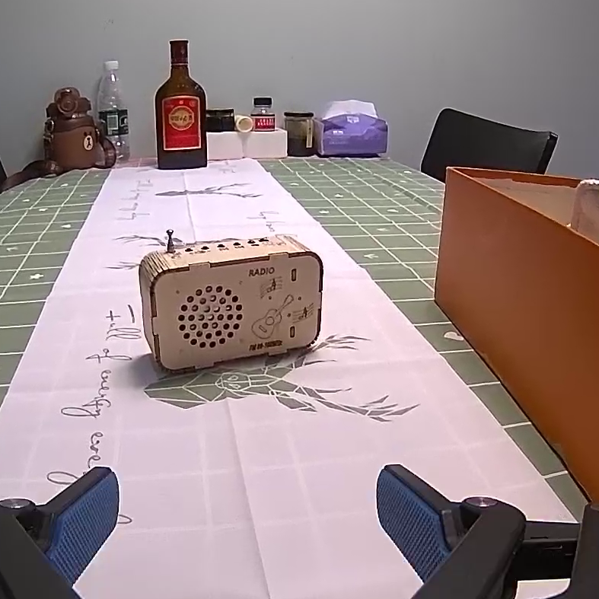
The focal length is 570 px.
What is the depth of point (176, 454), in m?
0.295
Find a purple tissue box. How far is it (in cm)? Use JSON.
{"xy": [352, 134], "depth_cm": 115.2}
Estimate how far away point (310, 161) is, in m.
1.116
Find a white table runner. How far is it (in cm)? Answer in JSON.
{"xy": [199, 442], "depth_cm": 30.4}
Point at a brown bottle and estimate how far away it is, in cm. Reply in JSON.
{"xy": [180, 119], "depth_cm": 101.7}
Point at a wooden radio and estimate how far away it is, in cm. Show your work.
Position in the image: (234, 309)
Edge pixels: (141, 311), (322, 295)
Size in pixels = √((322 - 141)² + (311 - 295)²) = 182 px
True size ≈ 12.0 cm
Depth = focal length · true size / size in pixels = 570 · 12.0 / 182 = 37.6 cm
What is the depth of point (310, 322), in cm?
38.7
